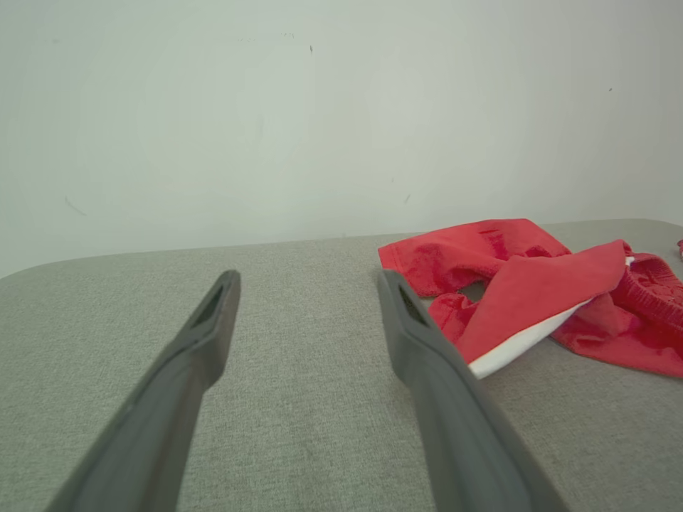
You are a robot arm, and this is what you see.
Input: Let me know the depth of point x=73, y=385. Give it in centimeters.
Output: 22.1
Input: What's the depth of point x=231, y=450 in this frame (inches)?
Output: 7.5
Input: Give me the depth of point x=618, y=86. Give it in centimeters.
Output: 64.1
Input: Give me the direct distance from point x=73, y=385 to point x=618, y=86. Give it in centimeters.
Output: 89.0
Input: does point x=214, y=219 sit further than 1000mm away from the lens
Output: No.
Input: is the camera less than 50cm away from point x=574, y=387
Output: Yes.
